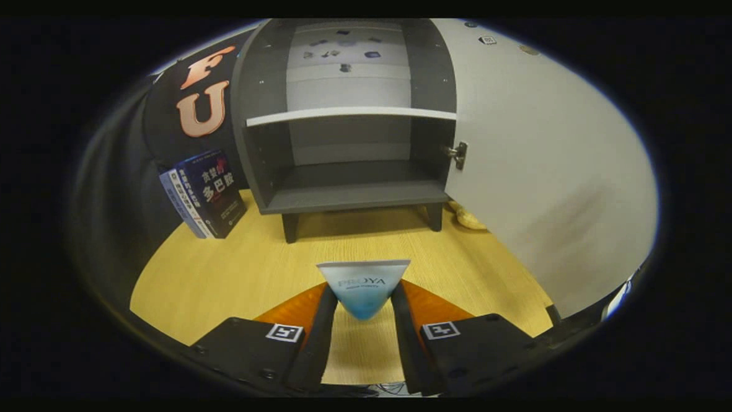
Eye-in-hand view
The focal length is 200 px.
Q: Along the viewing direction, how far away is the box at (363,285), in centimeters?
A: Estimated at 12.7 cm.
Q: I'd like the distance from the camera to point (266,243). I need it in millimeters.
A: About 440 mm.
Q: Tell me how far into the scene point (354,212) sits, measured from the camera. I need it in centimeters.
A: The camera is 55.7 cm from point (354,212).
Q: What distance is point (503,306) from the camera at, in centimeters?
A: Somewhere near 25.9 cm.
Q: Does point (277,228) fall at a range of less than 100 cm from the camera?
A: yes
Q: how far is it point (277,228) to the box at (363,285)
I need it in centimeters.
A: Roughly 43.4 cm in a straight line.
